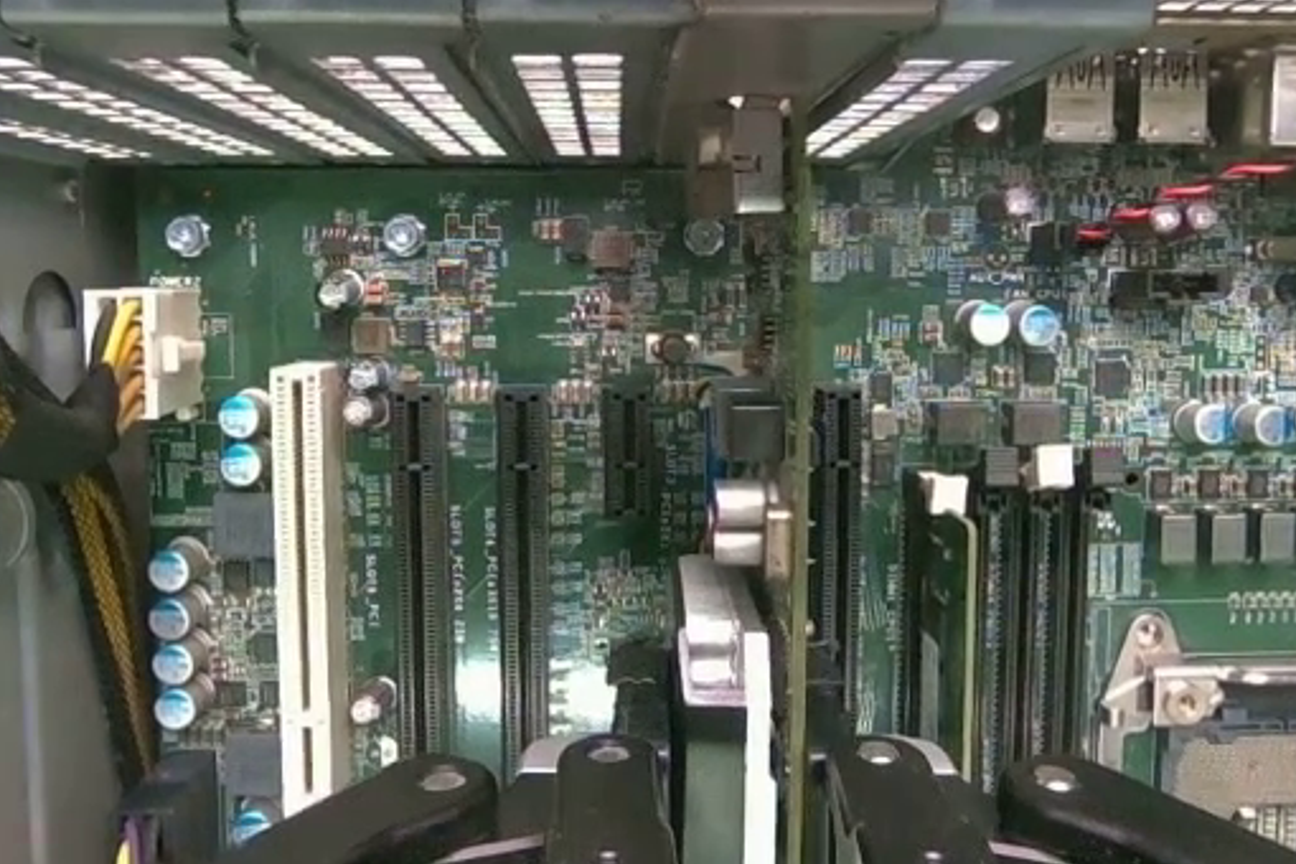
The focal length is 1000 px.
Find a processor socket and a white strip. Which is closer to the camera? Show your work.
Processor socket: pixel (1254, 743), depth ≈ 20.7 cm
White strip: pixel (308, 537), depth ≈ 18.7 cm
Comparison: 18.7 < 20.7
Closer to the camera: white strip
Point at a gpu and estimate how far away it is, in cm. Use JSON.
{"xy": [722, 654], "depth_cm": 12.4}
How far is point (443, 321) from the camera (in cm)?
19.7
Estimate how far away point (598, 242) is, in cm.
19.8
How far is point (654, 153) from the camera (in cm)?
18.0
